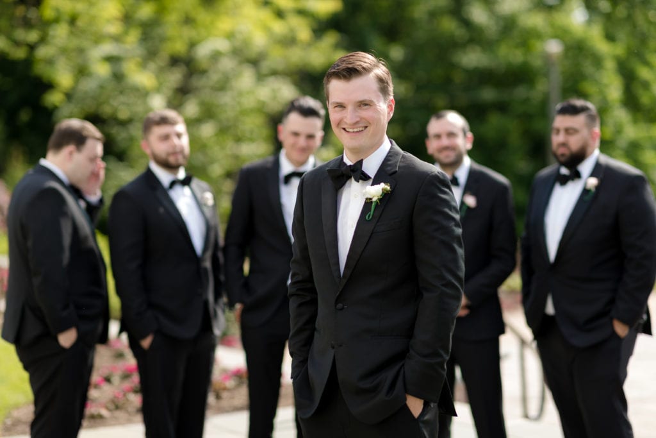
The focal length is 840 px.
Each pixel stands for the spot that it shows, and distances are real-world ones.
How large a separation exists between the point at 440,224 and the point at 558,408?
247 centimetres

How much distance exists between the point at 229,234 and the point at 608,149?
17527 millimetres

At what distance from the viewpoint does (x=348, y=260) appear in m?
3.42

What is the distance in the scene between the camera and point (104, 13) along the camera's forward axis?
1087 cm

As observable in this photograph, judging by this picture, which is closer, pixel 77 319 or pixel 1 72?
pixel 77 319

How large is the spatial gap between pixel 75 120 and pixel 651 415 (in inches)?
220

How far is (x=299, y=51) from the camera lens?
1742 centimetres

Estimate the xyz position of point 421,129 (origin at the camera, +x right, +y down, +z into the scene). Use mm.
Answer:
(2826, -2681, 25312)

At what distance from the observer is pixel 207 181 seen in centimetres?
1630

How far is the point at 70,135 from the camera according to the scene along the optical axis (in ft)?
17.7

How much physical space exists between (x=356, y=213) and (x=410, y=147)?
22.8 meters

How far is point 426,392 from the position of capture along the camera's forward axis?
3291 mm

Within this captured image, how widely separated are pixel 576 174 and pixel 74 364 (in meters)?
3.32

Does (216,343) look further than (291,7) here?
No

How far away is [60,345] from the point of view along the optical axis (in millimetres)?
5066

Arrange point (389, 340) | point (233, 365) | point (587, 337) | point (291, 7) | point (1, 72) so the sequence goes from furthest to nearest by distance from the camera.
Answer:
point (1, 72) → point (291, 7) → point (233, 365) → point (587, 337) → point (389, 340)

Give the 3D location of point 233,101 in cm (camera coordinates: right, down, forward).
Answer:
(-184, -229, 1636)

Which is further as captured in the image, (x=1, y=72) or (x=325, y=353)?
(x=1, y=72)

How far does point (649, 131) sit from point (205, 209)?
18599 mm

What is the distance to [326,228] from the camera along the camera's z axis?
3.53 meters

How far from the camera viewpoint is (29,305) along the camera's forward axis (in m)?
5.10

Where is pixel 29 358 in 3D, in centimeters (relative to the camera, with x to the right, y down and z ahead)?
(-182, 85, 512)

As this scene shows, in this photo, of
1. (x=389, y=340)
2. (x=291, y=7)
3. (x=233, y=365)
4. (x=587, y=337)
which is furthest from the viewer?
(x=291, y=7)
